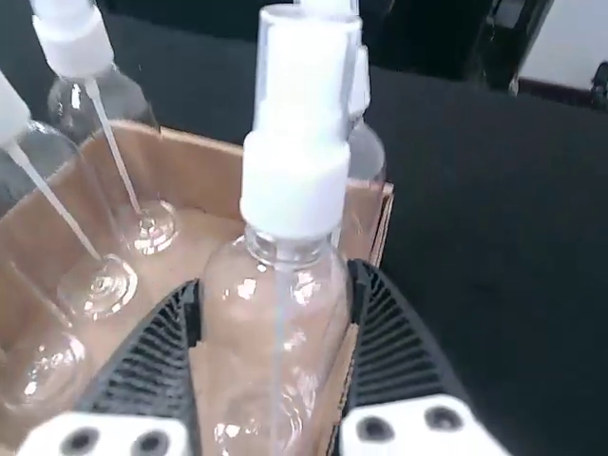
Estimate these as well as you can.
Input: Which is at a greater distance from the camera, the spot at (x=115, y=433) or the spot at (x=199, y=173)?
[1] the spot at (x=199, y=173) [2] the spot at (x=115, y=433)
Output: 1
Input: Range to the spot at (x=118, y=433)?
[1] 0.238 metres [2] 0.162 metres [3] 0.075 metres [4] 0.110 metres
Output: 3
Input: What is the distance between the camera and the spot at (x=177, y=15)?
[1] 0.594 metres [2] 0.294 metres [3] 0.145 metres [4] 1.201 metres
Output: 1
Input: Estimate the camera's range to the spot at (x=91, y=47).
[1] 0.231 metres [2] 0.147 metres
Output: 2
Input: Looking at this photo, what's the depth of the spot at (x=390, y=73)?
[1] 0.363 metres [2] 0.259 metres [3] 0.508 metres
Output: 1
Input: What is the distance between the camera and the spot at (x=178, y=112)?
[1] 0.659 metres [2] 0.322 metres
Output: 2
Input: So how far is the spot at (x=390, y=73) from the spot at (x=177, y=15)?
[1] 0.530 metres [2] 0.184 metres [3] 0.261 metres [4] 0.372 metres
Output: 4
